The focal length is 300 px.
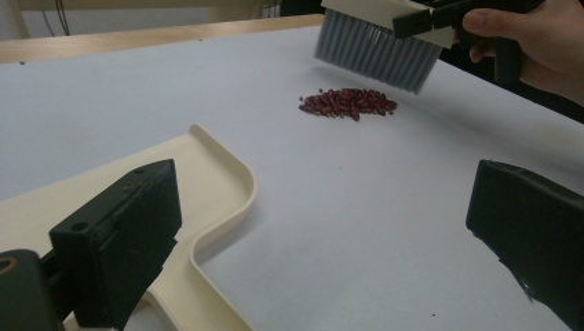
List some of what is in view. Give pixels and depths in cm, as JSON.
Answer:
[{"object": "beans", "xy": [347, 101], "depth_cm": 36.2}, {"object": "dustpan", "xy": [207, 171], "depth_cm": 23.3}]

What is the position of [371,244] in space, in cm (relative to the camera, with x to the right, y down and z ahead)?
(5.7, 5.7, 21.6)

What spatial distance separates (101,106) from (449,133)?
0.378 m

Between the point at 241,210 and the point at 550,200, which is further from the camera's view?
the point at 241,210

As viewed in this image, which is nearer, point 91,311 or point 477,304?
point 91,311

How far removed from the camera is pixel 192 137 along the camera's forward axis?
0.833 feet

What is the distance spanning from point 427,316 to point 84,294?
0.189 meters

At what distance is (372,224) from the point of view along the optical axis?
23.1 cm

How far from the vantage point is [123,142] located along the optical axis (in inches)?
9.45

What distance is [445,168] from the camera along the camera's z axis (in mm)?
305

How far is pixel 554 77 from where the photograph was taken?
30.1 centimetres

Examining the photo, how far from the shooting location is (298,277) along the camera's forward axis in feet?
0.608

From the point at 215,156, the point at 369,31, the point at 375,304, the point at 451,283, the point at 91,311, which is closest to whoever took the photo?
the point at 91,311

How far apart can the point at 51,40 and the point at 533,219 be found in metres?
0.494

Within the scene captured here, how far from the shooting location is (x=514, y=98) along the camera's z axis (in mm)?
502

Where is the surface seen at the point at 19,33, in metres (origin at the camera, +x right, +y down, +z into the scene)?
(-1.087, -0.526, 1.189)

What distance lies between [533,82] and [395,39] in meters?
0.156

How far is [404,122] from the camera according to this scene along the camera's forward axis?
0.361 meters
